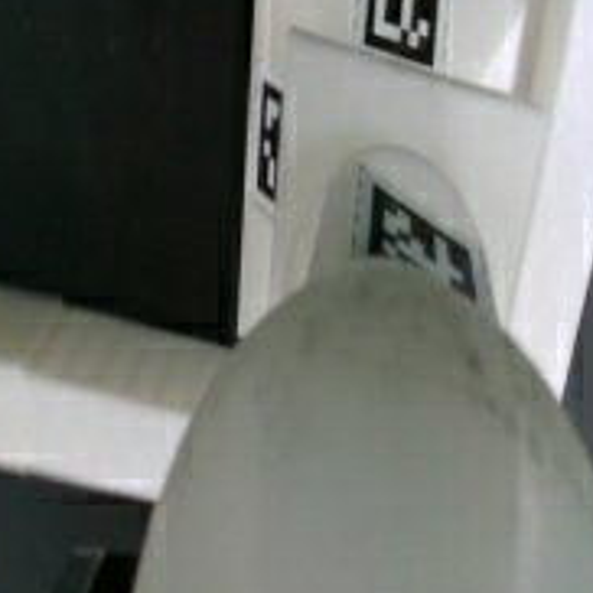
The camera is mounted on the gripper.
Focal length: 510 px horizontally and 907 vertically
How far back from the lens is the spot at [584, 337] (inches)? Digits only.
7.3
Measured from the camera, is the spot at [535, 232] farther than the spot at [37, 285]? Answer yes or no.
no
Quick one: the spot at [53, 197] nearer the lens than the spot at [522, 314]? Answer yes or no.
no
What distance separates the spot at [184, 1] from the camera (inches)? Digits only.
6.7
How far is the spot at [454, 154] from me, looking through this camera (inches)? Digits only.
4.3
I'm wondering how far the spot at [584, 337] is from the spot at [535, 232]. [inches] Digits only.
2.3
